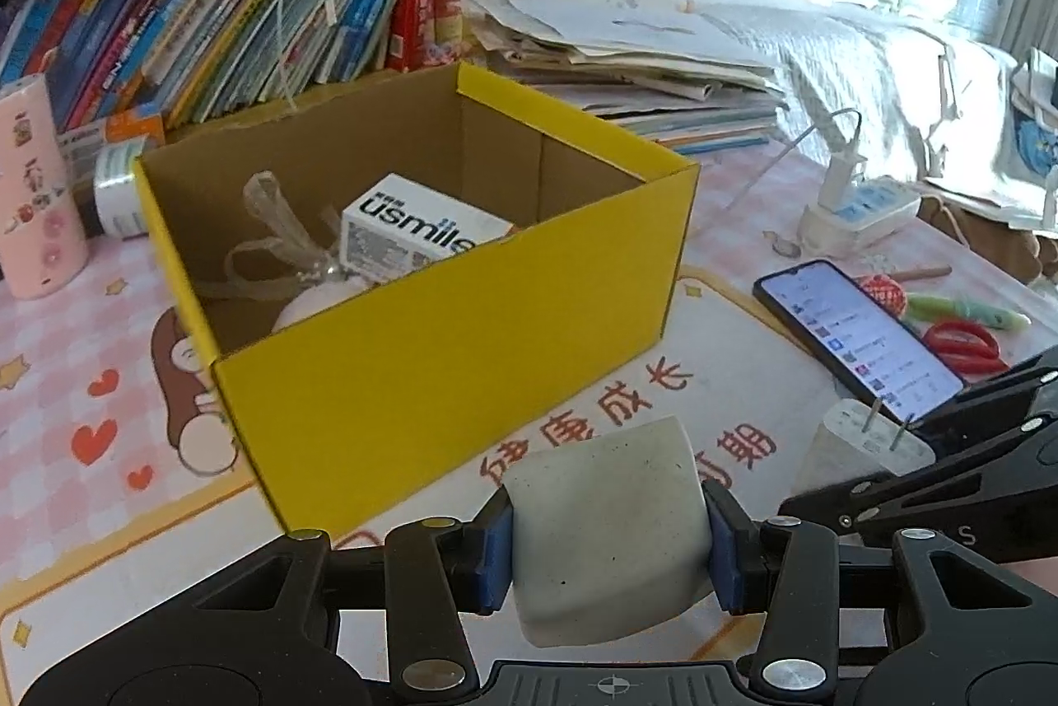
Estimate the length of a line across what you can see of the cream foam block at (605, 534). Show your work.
Actual size: about 4.6 cm
Opposite edges: (584, 441), (629, 634)
Size in pixels = sqrt((629 - 584)^2 + (634 - 441)^2) = 198 px
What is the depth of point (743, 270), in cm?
46.5
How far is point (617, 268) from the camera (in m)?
0.297
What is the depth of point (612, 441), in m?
0.143
